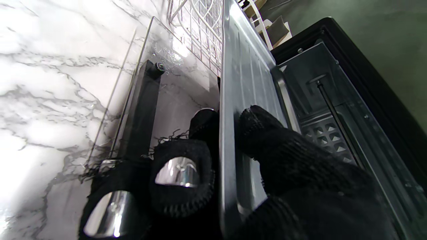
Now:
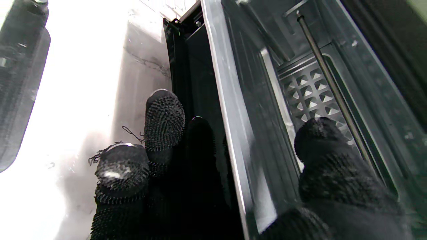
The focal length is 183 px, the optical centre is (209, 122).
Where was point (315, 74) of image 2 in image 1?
[330, 127]
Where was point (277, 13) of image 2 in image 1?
[302, 81]
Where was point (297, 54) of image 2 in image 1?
[314, 109]
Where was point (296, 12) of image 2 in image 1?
[317, 81]
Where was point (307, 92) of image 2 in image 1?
[323, 141]
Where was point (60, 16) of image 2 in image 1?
hidden
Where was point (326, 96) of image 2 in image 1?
[340, 147]
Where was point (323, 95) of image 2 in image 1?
[337, 146]
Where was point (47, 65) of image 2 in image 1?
hidden
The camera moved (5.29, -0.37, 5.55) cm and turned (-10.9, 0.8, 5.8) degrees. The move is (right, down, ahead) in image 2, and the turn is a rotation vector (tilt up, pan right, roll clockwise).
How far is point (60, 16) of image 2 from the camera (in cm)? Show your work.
In image 1: hidden, so can't triangulate
Estimated depth ~ 15.5 cm
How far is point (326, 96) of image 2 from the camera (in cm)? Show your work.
In image 1: (340, 147)
Lens distortion: small
With the camera's turn undone = (340, 147) rotated by (10.9, -0.8, -5.8) degrees = (336, 99)
Shift in x = 336 - 326 = 10 px
Pixels from centre = 336 - 209 = 127 px
Depth = (focal length * move right - pixels from centre * move ahead) / shift = (183 * 5.29 - 127 * 5.55) / 10 = (968.07 - 704.85) / 10 = 263.22 / 10 = 26.3 cm
